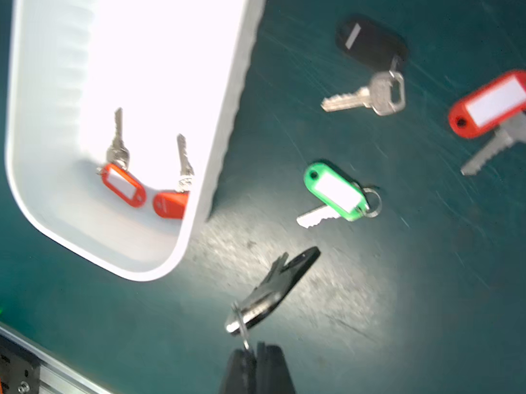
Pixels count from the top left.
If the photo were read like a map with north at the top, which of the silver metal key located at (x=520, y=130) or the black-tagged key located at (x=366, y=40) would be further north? the black-tagged key
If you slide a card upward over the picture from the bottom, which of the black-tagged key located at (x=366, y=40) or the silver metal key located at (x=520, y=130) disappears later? the black-tagged key
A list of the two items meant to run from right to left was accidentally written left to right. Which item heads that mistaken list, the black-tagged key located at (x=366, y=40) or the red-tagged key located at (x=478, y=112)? the black-tagged key
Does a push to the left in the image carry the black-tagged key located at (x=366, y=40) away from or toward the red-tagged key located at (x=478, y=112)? away from
